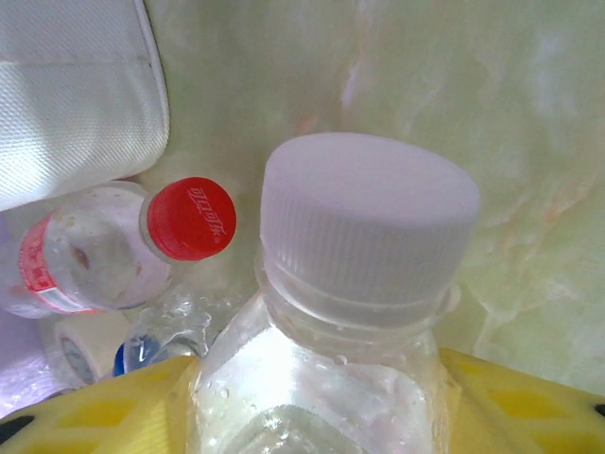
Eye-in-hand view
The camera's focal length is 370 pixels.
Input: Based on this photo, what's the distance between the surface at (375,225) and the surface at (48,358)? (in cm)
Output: I get 58.1 centimetres.
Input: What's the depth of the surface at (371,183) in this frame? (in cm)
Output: Depth: 7.7 centimetres.
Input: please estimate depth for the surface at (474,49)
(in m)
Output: Looks like 0.096 metres.
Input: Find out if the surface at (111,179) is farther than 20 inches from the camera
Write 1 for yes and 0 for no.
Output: 0
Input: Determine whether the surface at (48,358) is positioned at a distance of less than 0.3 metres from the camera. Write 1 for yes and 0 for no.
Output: 0
